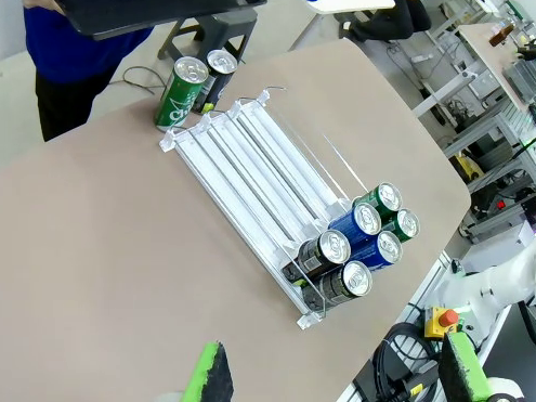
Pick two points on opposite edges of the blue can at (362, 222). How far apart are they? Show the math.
True size ≈ 5.8 cm
Endpoints: (346, 234), (377, 213)
Size in the image = √((377 - 346)² + (234 - 213)²) = 37 px
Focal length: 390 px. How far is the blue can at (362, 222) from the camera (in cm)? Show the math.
Depth = focal length × true size / size in the image = 390 × 5.8 / 37 = 61.1 cm
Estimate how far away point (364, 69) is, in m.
1.009
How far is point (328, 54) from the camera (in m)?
0.943
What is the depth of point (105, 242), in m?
0.495
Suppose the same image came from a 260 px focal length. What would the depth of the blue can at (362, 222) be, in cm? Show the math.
Depth = focal length × true size / size in the image = 260 × 5.8 / 37 = 40.8 cm
